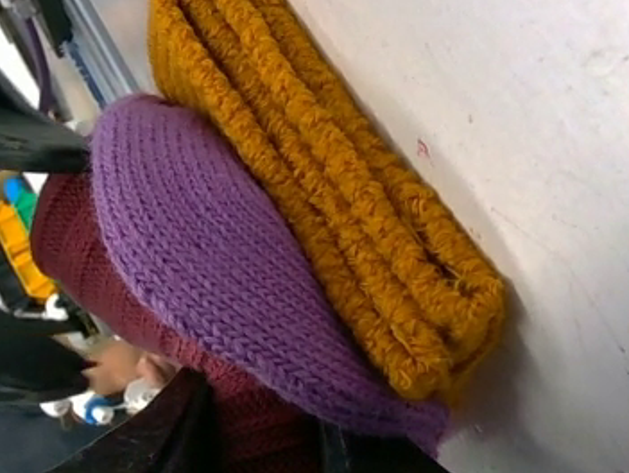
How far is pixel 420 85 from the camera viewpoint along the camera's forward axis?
79 millimetres

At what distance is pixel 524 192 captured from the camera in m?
0.071

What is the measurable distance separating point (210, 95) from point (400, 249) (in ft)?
0.132

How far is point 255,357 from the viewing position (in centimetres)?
9.3

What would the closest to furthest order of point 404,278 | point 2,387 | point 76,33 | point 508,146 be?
point 508,146 → point 404,278 → point 2,387 → point 76,33

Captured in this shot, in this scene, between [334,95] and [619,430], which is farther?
[334,95]

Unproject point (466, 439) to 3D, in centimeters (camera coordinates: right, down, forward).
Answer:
(2.8, 3.7, 12.6)

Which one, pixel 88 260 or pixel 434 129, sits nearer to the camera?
pixel 434 129

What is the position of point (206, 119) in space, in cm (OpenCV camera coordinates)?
(-1.8, -1.9, 11.6)

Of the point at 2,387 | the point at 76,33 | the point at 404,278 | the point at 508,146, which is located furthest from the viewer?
the point at 76,33

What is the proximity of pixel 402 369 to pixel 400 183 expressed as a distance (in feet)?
0.079

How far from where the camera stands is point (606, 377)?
0.074 metres

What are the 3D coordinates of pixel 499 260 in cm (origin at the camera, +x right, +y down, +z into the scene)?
(2.2, 0.3, 8.3)

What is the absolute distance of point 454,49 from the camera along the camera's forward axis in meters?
0.070

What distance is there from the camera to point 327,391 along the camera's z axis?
0.093 meters

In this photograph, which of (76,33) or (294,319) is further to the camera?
(76,33)

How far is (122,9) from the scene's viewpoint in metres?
0.222

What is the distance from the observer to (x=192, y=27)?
0.376 feet

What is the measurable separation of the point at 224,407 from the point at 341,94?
0.051 meters

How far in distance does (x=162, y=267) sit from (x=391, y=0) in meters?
0.046

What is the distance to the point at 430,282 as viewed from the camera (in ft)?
0.290

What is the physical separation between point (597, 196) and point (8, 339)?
0.409 feet

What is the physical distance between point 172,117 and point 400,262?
0.046 metres
